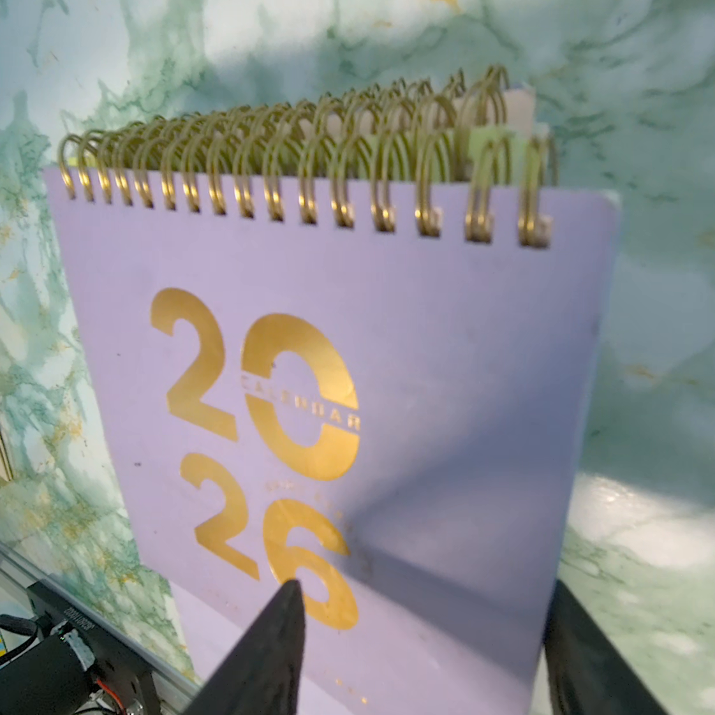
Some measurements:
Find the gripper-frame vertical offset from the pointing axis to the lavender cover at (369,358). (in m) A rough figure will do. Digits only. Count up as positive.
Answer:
+0.05
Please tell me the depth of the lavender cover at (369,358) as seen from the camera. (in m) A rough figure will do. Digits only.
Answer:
0.08
